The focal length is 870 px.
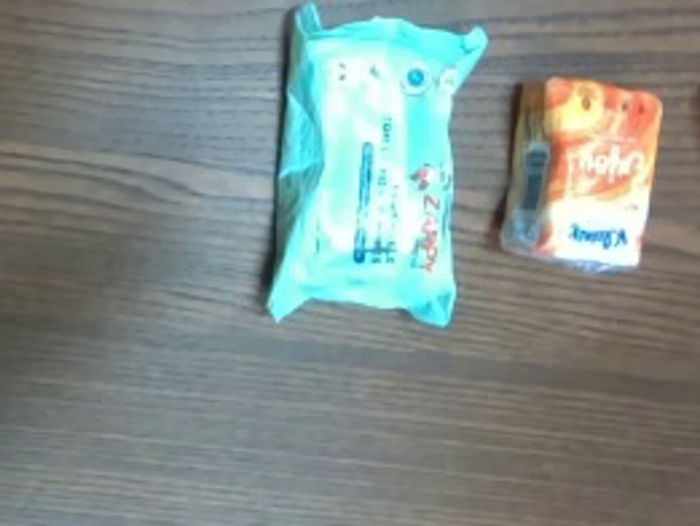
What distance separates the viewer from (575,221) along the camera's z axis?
1.237 feet

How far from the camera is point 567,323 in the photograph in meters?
0.421

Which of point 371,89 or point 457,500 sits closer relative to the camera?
point 371,89

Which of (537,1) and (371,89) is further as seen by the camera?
(537,1)

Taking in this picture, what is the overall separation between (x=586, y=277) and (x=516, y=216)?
0.172 feet

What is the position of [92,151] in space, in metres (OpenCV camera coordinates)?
(-0.107, -0.046, 0.350)

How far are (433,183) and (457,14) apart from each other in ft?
0.261

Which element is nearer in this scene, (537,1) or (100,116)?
(100,116)

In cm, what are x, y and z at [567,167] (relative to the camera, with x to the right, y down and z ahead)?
(8.6, -4.0, 37.4)

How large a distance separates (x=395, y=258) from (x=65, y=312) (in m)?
0.139

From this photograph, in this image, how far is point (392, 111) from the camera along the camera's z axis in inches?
14.16

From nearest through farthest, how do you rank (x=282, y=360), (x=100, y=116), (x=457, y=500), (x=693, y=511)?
(x=100, y=116)
(x=282, y=360)
(x=457, y=500)
(x=693, y=511)

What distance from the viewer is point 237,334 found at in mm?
378

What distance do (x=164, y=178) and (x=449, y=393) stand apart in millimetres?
160

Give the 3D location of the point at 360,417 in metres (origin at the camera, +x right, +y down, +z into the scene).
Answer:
(0.003, 0.068, 0.399)

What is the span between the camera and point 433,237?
368mm

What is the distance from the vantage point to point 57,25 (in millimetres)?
339

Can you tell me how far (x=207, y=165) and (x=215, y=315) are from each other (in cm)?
6.5

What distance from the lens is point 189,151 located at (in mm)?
361

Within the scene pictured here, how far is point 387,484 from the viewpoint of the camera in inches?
16.03

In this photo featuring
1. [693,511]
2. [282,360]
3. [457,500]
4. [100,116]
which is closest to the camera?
[100,116]

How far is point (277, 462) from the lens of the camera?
391mm

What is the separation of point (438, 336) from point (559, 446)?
0.079 metres
